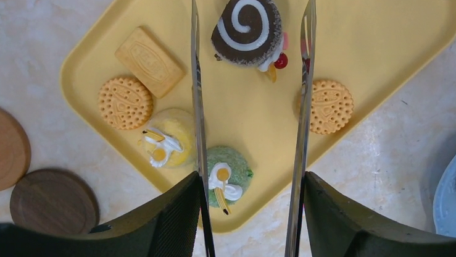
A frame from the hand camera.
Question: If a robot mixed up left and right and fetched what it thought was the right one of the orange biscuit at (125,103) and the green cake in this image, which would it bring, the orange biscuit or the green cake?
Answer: the orange biscuit

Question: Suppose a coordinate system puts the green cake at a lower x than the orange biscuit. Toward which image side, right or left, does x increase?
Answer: left

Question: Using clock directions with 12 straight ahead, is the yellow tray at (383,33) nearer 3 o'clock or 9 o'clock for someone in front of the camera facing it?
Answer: 9 o'clock

